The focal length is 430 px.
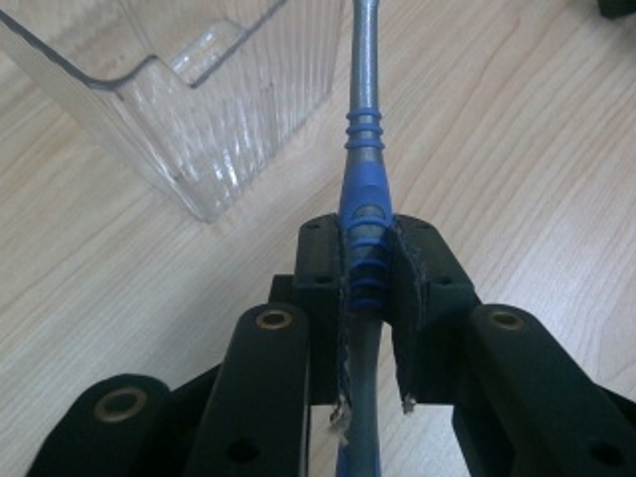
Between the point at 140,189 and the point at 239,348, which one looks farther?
the point at 140,189

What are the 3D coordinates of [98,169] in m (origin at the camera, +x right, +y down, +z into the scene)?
(-0.107, -0.034, 0.212)

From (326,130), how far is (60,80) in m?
0.126

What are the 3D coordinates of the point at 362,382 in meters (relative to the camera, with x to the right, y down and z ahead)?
(0.010, 0.033, 0.098)

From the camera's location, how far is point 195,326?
0.617ft

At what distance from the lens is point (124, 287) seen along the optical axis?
19.4 centimetres

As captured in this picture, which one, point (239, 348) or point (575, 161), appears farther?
point (575, 161)

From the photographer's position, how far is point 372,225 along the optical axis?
0.339 ft

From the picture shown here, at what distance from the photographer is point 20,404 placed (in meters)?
0.178

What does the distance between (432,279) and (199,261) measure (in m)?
0.141

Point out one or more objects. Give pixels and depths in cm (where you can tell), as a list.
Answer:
- pen (362, 150): 11.4 cm
- clear plastic container (201, 150)

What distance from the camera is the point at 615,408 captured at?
53mm

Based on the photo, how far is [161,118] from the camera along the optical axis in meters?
0.122

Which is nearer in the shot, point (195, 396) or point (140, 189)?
point (195, 396)

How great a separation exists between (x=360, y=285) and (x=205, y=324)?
0.110 m

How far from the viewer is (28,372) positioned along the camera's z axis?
0.596 feet

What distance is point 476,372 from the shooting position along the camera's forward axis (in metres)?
0.071

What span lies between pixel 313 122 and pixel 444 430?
0.511ft
